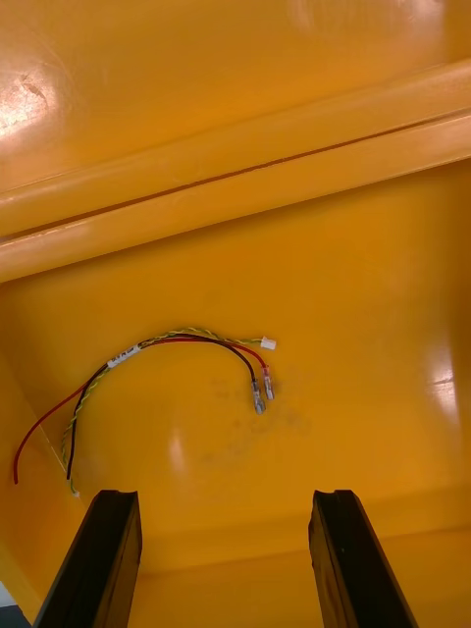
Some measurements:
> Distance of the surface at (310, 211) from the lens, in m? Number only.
0.206
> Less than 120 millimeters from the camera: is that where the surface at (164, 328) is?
no
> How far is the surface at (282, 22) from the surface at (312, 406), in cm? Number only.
21.0
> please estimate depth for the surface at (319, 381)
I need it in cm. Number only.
24.4
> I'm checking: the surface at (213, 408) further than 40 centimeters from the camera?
no
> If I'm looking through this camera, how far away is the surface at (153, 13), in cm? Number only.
17.4
